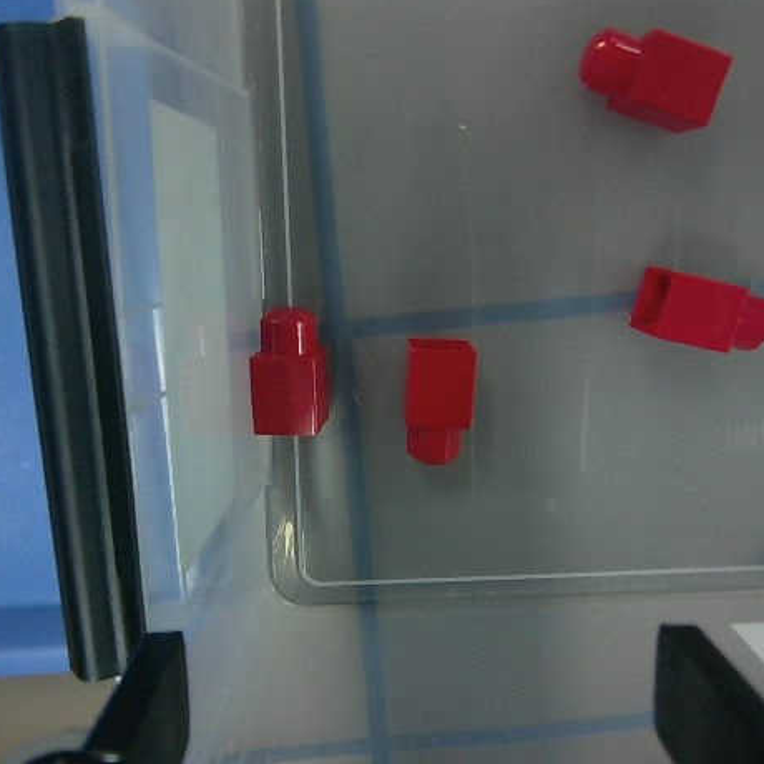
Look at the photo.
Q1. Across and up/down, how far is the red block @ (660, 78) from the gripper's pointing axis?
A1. Move 11.8 cm right and 16.3 cm up.

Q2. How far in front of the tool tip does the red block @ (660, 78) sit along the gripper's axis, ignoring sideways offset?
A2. About 18.8 cm, forward only.

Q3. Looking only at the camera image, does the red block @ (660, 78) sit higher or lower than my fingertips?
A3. The red block @ (660, 78) is higher in the camera image.

